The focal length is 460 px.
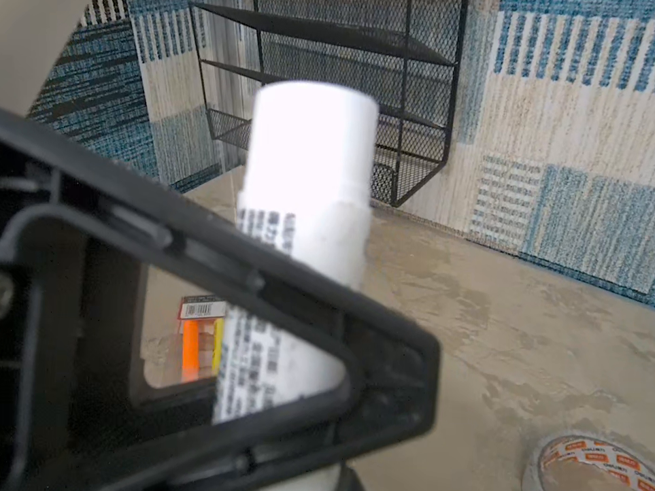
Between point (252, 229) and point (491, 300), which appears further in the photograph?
point (491, 300)

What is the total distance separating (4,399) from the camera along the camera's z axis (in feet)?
0.209

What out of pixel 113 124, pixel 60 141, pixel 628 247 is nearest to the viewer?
pixel 60 141

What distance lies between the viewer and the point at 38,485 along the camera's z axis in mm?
62

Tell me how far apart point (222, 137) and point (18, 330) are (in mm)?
661

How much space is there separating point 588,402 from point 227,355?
42.5cm

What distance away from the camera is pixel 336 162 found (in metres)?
0.078

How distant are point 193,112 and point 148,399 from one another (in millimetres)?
735

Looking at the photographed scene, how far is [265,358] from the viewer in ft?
0.247

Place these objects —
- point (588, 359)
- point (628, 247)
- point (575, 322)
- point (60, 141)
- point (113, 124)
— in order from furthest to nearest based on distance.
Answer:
point (113, 124), point (628, 247), point (575, 322), point (588, 359), point (60, 141)

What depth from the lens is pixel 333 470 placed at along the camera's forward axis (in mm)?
81

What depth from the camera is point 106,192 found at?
0.061 m

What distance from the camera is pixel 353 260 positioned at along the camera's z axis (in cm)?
8.0

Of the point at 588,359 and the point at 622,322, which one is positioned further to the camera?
the point at 622,322

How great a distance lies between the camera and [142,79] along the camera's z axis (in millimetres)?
667

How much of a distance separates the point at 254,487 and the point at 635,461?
14.73 inches

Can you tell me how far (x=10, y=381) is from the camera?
64 millimetres

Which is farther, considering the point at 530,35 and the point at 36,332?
the point at 530,35

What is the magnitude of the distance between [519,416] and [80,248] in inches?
16.02

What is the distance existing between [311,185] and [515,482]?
0.357 meters

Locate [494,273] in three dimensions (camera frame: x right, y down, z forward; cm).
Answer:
(18.7, 3.0, 56.4)

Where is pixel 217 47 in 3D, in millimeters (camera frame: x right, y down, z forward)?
(-190, -314, 757)

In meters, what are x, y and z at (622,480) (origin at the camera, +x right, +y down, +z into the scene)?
(0.208, 0.158, 0.364)
